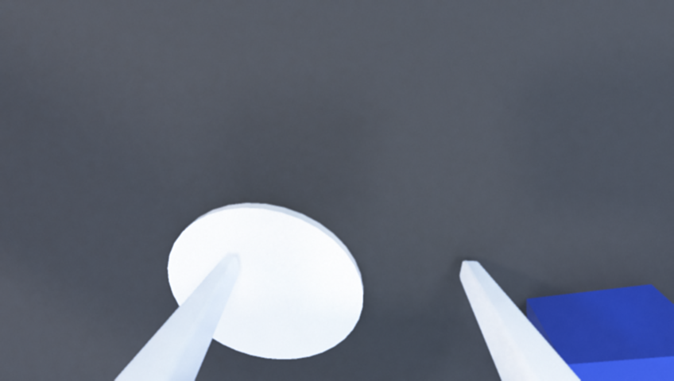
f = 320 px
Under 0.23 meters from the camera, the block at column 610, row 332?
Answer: Yes.
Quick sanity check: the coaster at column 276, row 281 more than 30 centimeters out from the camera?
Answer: No.
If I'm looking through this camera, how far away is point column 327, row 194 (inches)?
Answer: 4.7 inches.
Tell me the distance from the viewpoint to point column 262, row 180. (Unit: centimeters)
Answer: 12.0 centimeters.
